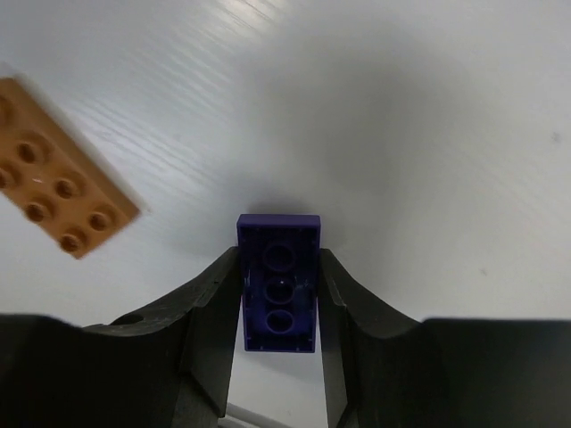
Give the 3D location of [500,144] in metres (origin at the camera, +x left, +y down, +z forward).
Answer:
(-0.079, -0.026, 0.133)

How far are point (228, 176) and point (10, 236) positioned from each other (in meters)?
0.097

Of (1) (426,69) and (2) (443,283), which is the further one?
(2) (443,283)

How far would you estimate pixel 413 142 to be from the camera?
0.132m

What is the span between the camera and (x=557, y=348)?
33mm

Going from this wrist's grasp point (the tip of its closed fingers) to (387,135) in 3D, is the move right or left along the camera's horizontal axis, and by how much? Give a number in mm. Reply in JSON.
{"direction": "right", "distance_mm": 41}

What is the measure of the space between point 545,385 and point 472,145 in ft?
0.392

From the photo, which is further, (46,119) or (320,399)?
(320,399)

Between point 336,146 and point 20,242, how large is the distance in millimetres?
137

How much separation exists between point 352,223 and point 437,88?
0.196 ft

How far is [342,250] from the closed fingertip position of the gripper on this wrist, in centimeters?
2.7

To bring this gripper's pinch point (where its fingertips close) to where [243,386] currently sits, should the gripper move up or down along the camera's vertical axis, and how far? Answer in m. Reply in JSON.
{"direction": "down", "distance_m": 0.074}

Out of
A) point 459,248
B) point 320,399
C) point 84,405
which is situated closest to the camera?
point 84,405

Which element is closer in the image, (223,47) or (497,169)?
(223,47)

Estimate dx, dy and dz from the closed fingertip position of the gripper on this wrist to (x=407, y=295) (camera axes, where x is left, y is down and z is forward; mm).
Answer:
(-59, 20, 13)

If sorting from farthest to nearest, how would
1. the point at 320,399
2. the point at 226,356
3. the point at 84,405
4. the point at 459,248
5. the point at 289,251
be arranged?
the point at 320,399, the point at 459,248, the point at 289,251, the point at 226,356, the point at 84,405

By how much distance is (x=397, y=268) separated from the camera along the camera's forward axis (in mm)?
156

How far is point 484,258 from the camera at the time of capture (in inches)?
6.08

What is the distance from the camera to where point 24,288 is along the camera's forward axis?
0.512 feet

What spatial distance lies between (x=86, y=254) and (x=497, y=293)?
18.2 centimetres

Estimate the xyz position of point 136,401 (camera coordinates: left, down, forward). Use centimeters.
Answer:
(2.5, 3.1, 5.6)

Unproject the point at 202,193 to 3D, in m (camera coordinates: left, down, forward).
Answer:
(0.036, -0.007, 0.139)

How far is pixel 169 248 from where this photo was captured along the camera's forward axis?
5.85 inches

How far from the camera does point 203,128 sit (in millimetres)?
128

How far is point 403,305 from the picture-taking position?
16.5 centimetres

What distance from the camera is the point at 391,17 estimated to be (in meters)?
0.114

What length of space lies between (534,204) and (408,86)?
7.5cm
